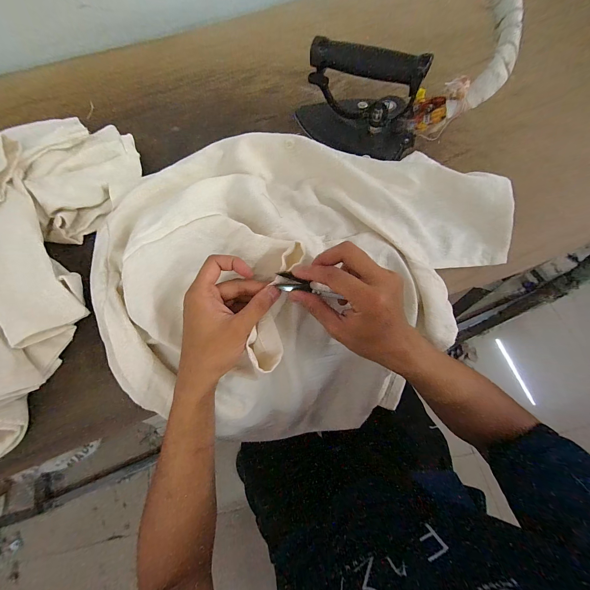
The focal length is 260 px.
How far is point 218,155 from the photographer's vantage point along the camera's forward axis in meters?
0.38

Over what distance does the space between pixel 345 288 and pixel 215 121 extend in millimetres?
430

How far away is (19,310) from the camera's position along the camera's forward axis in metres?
0.28

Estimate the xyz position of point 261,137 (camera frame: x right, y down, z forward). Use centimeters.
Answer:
(-4.7, -22.5, 37.5)

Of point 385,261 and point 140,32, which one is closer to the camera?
point 385,261

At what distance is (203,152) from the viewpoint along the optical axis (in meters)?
0.38

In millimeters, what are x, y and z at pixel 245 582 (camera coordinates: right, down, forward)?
(-92, 537, 491)

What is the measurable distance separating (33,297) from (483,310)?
1.03 metres

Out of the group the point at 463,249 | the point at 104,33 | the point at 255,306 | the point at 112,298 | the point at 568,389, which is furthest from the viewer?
the point at 568,389

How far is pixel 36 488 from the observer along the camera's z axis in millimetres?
931

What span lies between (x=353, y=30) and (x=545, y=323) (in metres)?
1.43

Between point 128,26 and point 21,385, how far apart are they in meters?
0.89

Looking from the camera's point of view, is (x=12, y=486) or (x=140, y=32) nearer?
(x=140, y=32)

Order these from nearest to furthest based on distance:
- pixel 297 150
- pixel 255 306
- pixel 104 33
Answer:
pixel 255 306, pixel 297 150, pixel 104 33

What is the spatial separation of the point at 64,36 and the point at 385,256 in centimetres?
93.7

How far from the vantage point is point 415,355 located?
26.4 cm

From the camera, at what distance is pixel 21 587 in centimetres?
85.3

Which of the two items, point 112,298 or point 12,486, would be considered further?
point 12,486

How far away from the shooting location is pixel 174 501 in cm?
26.0

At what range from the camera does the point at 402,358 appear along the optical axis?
0.851 feet

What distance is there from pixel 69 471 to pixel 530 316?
2.05m

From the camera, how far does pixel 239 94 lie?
1.638 ft

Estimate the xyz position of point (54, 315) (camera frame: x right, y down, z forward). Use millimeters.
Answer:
(-269, 23, 294)
